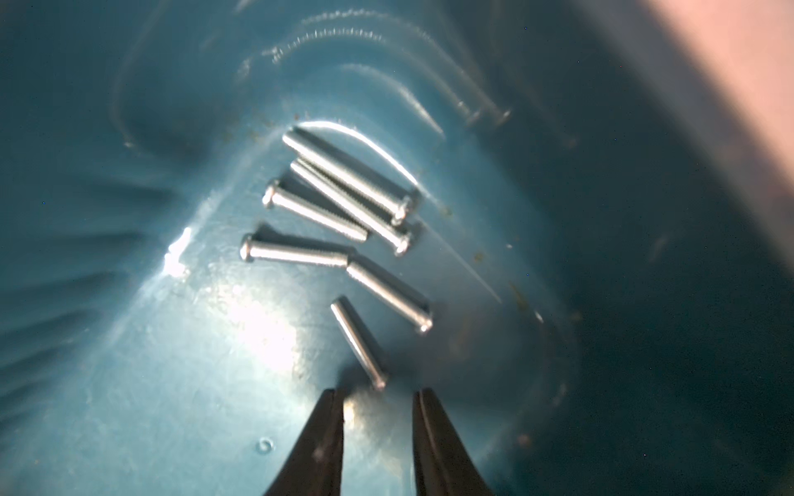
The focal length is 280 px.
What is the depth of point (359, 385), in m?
0.101
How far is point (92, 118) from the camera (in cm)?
6.0
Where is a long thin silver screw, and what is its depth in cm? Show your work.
Pixel: (398, 207)
Edge pixels: (293, 129), (406, 215)
Size in the image = √((406 − 293)² + (215 − 129)²) = 142 px
Actual size ≈ 4.3 cm
Distance from the camera = focal length × actual size / size in the image = 280 × 4.3 / 142 = 8.5 cm
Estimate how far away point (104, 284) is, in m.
0.090
